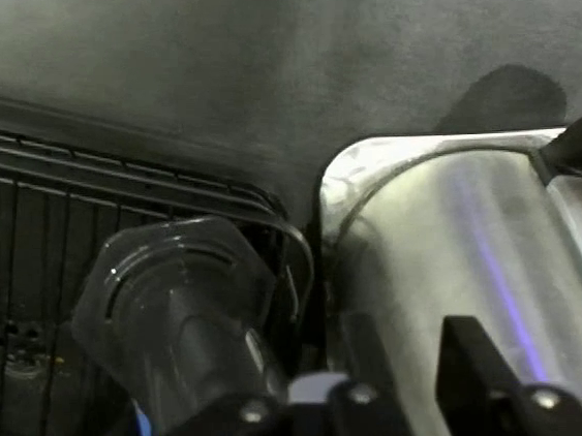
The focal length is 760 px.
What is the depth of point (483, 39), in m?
0.384
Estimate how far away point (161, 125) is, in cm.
41.6
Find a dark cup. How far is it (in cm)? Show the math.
Location: (184, 300)
Edge pixels: (87, 354), (273, 284)
Apparent size = sqrt((273 - 87)**2 + (354 - 284)**2) = 199 px
Actual size ~ 9.8 cm
Depth = focal length * actual size / apparent size = 760 * 9.8 / 199 = 37.4 cm
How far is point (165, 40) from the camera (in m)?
0.397
